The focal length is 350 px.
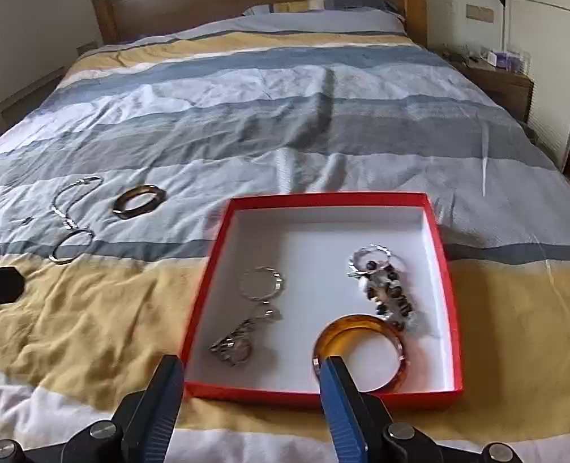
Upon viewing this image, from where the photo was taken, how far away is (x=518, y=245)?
31.0cm

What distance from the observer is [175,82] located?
978 millimetres

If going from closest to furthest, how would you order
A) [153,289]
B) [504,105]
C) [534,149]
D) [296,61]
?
[153,289], [534,149], [296,61], [504,105]

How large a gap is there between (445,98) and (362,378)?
619 mm

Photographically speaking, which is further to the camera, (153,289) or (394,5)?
(394,5)

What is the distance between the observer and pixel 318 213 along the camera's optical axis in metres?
0.363

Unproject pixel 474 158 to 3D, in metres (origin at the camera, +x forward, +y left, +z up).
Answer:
(0.446, -0.274, 0.112)

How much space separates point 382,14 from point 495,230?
143.9cm

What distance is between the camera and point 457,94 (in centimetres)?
66.6

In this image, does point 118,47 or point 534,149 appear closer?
point 534,149

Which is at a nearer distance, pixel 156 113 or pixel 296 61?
pixel 156 113

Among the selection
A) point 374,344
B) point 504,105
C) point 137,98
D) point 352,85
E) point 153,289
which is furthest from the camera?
point 504,105

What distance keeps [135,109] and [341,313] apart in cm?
78.9

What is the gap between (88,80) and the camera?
1.310 metres

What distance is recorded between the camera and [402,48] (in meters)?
1.076

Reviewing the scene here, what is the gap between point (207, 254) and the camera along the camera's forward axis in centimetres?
35.2

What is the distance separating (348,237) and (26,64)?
7.689 feet

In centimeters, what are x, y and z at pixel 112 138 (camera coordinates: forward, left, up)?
(67.2, 36.4, 21.1)

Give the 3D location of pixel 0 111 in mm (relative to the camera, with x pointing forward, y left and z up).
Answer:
(1451, 1619, 780)

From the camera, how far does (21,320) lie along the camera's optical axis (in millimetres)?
303

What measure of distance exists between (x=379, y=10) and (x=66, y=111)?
1.390 meters

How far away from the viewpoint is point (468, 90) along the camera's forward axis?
69.8 centimetres

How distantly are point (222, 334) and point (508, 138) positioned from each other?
21.25 inches
